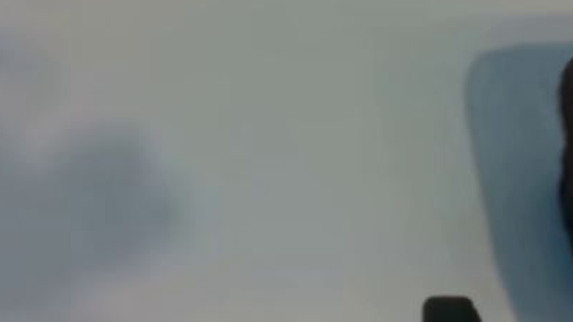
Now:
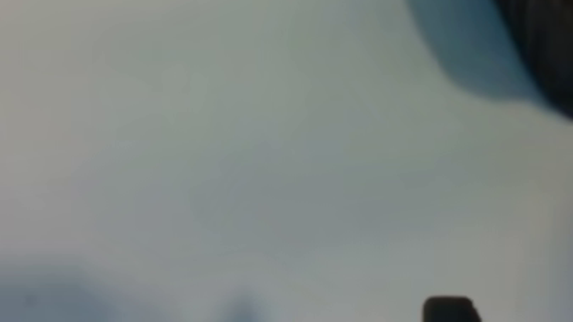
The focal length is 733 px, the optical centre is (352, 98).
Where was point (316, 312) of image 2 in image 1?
out of view
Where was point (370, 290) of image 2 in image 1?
out of view
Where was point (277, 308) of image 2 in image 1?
out of view
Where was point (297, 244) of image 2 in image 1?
out of view
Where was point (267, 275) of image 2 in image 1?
out of view
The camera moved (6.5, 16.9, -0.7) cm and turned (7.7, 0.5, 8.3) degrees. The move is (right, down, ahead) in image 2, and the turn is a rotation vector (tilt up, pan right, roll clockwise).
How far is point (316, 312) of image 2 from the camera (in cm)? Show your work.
Same point in image 1: out of view, so can't triangulate
Depth by eye ≈ 34.9 cm
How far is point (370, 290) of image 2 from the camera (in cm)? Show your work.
Same point in image 1: out of view, so can't triangulate
Depth by eye ≈ 35.7 cm
